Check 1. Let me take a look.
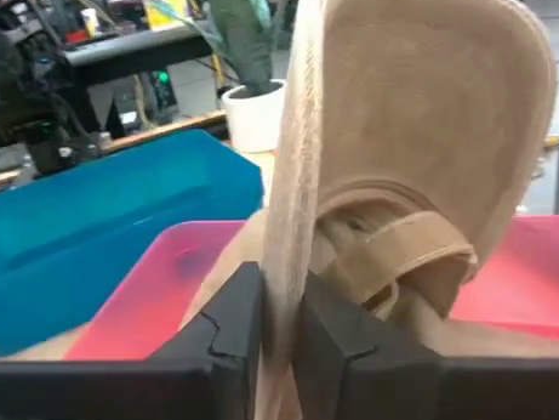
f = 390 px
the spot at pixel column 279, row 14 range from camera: 478 mm
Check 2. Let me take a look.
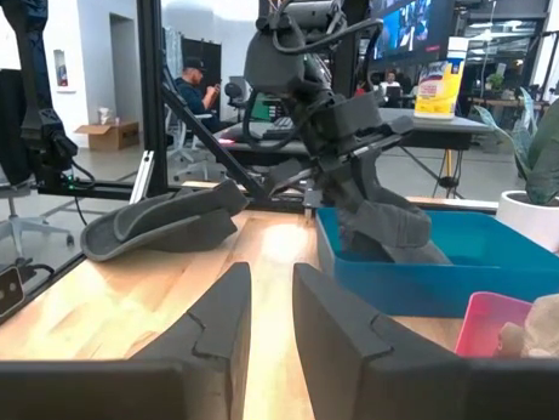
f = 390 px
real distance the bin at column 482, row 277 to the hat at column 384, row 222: 115 mm
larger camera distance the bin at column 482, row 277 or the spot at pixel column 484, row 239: the spot at pixel column 484, row 239
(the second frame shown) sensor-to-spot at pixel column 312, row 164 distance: 450 mm
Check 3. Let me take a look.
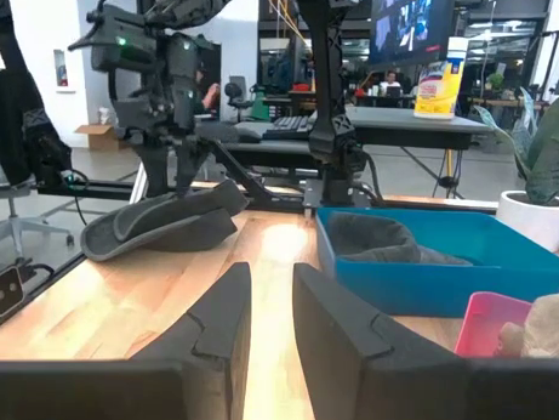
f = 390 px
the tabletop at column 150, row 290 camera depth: 475 mm
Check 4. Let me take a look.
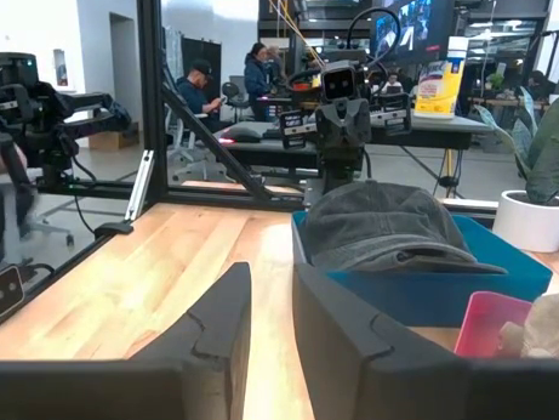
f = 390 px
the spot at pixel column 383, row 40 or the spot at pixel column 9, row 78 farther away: the spot at pixel column 383, row 40
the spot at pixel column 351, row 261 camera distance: 412 mm
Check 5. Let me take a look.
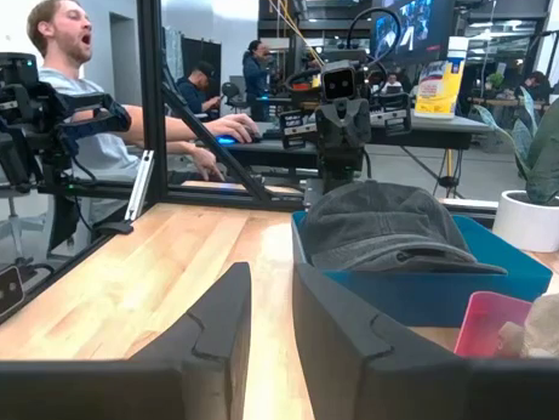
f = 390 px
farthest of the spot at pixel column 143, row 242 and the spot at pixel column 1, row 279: the spot at pixel column 143, row 242
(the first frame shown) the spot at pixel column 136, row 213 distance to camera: 437 mm
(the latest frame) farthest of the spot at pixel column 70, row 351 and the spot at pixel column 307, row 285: the spot at pixel column 70, row 351
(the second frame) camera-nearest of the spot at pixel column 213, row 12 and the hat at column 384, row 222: the hat at column 384, row 222
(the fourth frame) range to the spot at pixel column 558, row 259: 635 mm
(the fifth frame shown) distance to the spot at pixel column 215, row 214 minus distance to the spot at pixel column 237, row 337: 682 mm
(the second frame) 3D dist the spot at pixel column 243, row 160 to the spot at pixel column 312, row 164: 675 mm
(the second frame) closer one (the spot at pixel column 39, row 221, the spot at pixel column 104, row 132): the spot at pixel column 39, row 221
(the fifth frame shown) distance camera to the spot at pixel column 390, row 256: 406 mm
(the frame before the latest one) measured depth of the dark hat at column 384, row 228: 436 mm
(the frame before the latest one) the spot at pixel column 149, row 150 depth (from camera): 766 mm
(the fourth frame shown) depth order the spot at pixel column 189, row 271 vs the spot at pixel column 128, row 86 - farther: the spot at pixel column 128, row 86
